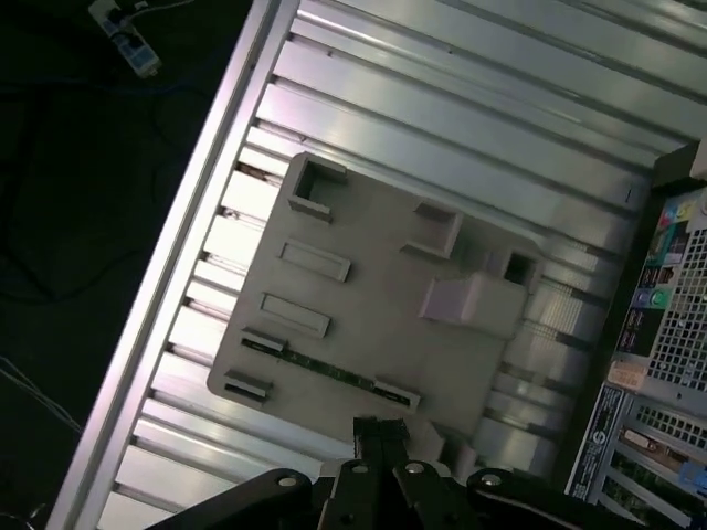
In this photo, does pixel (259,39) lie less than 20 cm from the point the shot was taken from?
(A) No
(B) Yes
(A) No
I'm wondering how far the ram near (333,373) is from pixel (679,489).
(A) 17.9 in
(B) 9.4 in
(B) 9.4 in
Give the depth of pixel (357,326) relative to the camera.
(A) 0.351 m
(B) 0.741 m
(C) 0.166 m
(A) 0.351 m
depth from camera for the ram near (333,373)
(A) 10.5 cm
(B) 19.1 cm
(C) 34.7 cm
(C) 34.7 cm
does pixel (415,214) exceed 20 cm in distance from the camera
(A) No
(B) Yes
(B) Yes
